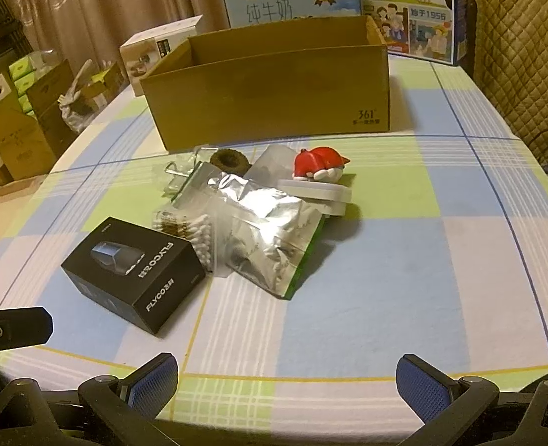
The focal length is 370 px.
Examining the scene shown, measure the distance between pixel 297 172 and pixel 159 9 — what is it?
1.634 metres

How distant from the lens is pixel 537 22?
62.5cm

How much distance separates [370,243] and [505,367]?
171 millimetres

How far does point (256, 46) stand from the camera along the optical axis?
632 millimetres

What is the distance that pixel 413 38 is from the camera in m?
0.692

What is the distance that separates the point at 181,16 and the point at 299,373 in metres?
1.703

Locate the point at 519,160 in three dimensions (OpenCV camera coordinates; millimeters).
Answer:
(323, -93, 412)

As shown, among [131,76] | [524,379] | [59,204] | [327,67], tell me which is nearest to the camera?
[524,379]

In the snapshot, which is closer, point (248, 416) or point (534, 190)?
point (248, 416)

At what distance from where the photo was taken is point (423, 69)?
0.674m

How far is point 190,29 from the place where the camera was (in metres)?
0.714

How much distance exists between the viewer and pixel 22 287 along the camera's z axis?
0.393 meters

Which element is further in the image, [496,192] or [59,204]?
[59,204]

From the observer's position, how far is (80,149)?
2.178 ft

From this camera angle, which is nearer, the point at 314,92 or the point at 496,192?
the point at 496,192

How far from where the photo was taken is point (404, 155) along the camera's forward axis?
1.480 feet

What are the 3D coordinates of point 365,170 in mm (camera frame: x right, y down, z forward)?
(110, -65, 439)

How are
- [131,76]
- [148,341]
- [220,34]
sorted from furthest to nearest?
[131,76], [220,34], [148,341]

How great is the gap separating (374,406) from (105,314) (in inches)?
10.39

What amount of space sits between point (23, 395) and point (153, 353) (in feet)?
0.798

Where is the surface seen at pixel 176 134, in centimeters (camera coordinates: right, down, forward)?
(-14.7, -13.5, 54.0)

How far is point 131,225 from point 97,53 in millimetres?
1773

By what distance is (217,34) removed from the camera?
621mm
